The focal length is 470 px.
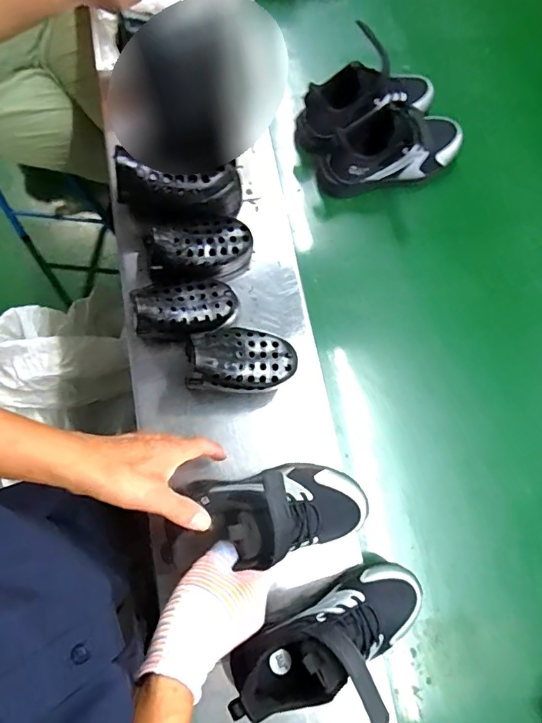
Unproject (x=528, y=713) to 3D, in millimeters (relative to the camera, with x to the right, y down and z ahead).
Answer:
(292, 399, 549)

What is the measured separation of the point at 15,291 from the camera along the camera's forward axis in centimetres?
151.5

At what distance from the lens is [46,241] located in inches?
57.10

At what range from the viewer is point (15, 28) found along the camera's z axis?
659mm

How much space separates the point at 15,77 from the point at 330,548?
952 mm

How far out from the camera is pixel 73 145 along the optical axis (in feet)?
3.005

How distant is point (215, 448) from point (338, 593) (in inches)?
7.88

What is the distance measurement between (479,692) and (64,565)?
19.45 inches

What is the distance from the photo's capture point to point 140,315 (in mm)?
547

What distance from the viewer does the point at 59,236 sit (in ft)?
4.714

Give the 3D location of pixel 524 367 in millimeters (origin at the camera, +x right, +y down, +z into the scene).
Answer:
(358, 8, 675)

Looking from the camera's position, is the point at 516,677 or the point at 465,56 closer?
the point at 516,677

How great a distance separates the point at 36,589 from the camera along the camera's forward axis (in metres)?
0.316

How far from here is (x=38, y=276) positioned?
4.921 ft

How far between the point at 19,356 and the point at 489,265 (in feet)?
3.209

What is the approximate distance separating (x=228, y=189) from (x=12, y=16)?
39.0 cm

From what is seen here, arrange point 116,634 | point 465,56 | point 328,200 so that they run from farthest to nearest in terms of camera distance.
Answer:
point 465,56 > point 328,200 > point 116,634

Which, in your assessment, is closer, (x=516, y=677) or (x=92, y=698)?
(x=92, y=698)

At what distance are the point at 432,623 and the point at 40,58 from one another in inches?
43.11

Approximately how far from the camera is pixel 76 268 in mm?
1464

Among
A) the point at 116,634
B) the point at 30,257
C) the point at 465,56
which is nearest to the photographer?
the point at 116,634

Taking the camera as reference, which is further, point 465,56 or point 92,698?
point 465,56

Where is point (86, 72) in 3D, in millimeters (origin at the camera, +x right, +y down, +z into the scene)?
(-328, -515, 831)
